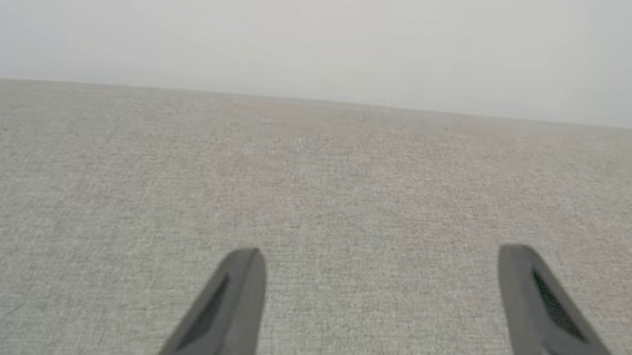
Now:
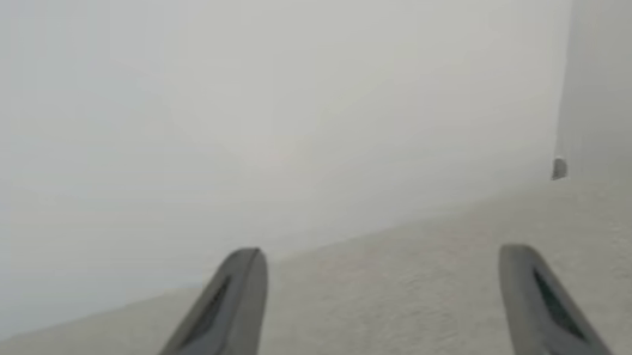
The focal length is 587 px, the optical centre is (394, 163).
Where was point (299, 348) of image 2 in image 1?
[531, 156]
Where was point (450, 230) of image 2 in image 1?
out of view
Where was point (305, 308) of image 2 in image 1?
[536, 139]
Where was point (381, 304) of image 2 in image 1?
[591, 153]
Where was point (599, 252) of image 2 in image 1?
out of view
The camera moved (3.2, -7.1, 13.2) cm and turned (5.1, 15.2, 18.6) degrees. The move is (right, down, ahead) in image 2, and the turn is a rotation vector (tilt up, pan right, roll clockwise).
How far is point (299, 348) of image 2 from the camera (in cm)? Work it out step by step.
Same point in image 1: (531, 156)
Lens distortion: small
Without the rotation = (531, 156) rotated by (-5.1, -15.2, -18.6) degrees = (375, 190)
Shift in y = 190 - 348 = -158 px
Pixels from centre = 190 - 163 = 27 px
Depth = (focal length * move down - pixels from centre * move ahead) / shift = (587 * (-7.1) - 27 * 13.2) / (-158) = (-4167.7 - 356.4) / (-158) = -4524.1 / (-158) = 28.6 cm
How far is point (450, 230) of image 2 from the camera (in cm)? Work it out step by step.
Same point in image 1: out of view, so can't triangulate
Depth by eye ≈ 38.8 cm
